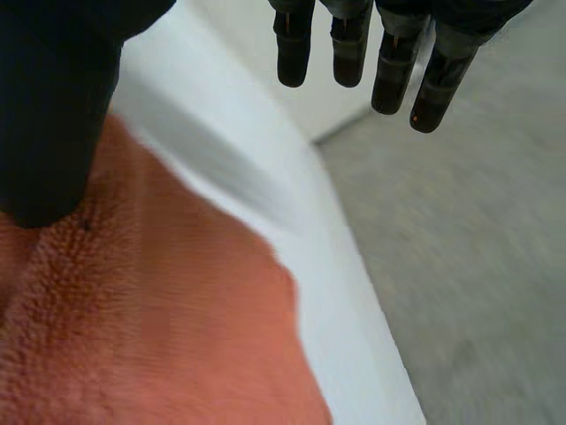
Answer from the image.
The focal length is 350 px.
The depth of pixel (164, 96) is 36.5 cm.
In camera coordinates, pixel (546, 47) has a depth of 70.8 cm.
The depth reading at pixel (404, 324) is 65.4 cm.
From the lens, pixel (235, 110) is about 52.9 cm away.
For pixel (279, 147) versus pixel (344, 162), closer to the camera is pixel (279, 147).
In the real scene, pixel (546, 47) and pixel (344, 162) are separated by 47.3 cm, point to point.
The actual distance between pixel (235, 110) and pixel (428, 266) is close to 46.2 cm.
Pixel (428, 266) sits 67.1 cm from the camera.
